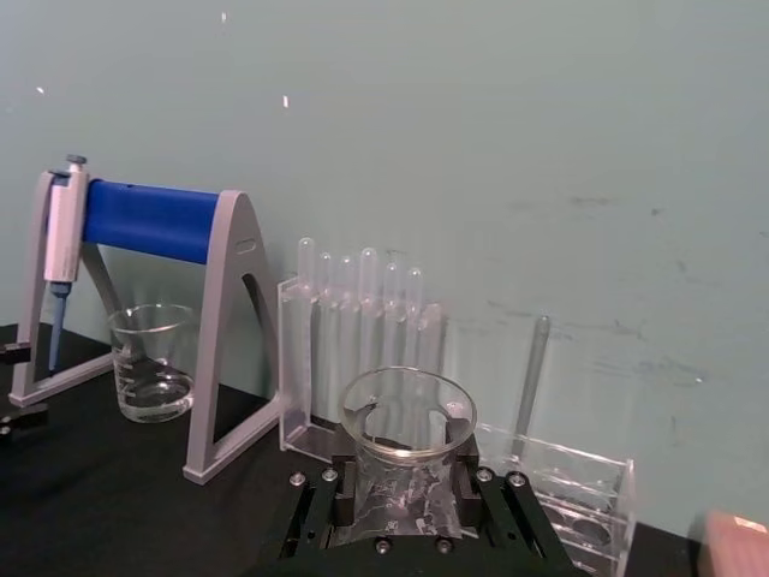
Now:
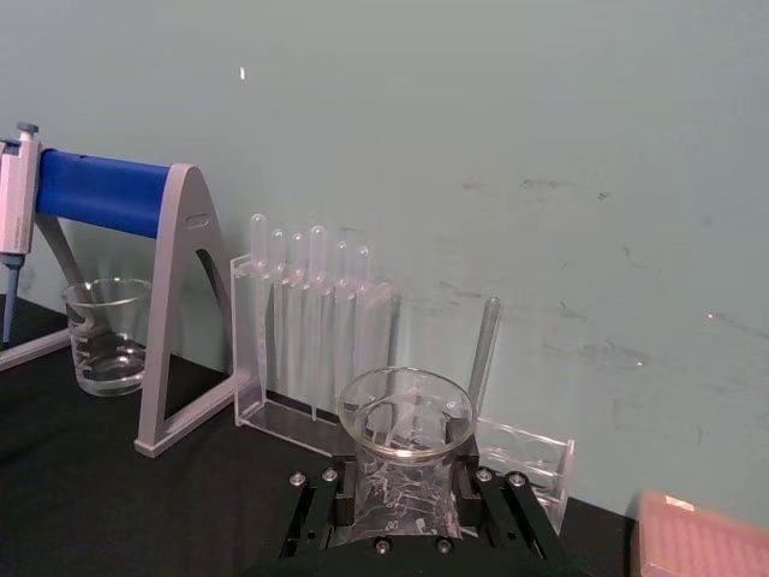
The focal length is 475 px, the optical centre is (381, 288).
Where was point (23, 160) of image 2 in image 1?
[72, 191]
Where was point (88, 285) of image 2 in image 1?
[129, 312]
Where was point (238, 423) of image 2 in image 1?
[283, 448]
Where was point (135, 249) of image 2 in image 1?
[174, 276]
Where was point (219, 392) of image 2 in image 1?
[262, 417]
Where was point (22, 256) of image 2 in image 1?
[68, 284]
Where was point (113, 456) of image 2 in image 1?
[162, 483]
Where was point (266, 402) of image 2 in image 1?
[309, 426]
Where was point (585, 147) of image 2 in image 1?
[637, 165]
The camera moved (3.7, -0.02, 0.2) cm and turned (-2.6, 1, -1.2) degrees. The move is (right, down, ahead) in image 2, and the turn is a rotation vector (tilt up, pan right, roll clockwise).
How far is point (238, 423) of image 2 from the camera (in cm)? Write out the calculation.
Same point in image 1: (283, 448)
Lens distortion: small
Without the rotation = (283, 448) rotated by (2.6, -1, 1.2) degrees = (273, 423)
Shift in x = 273 - 238 = 35 px
Pixels from centre = 273 - 381 = -108 px
Depth = (focal length * move right - pixels from centre * move ahead) / shift = (475 * 3.7 - (-108) * 0.2) / 35 = (1757.5 - (-21.6)) / 35 = 1779.1 / 35 = 50.8 cm
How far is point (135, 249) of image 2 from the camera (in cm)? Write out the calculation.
Same point in image 1: (174, 276)
Lens distortion: small
Without the rotation = (174, 276) rotated by (2.6, -1, 1.2) degrees = (164, 250)
Shift in x = 164 - 135 = 29 px
Pixels from centre = 164 - 381 = -217 px
Depth = (focal length * move right - pixels from centre * move ahead) / shift = (475 * 3.7 - (-217) * 0.2) / 29 = (1757.5 - (-43.4)) / 29 = 1800.9 / 29 = 62.1 cm
